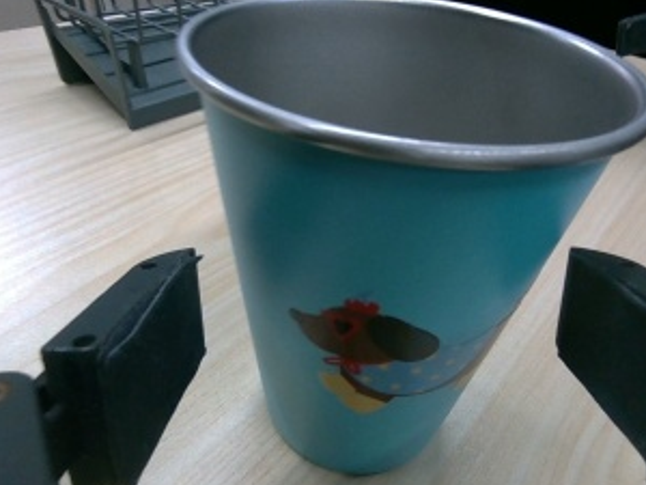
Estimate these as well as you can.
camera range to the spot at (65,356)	64 mm
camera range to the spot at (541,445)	144 mm
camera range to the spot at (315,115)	125 mm
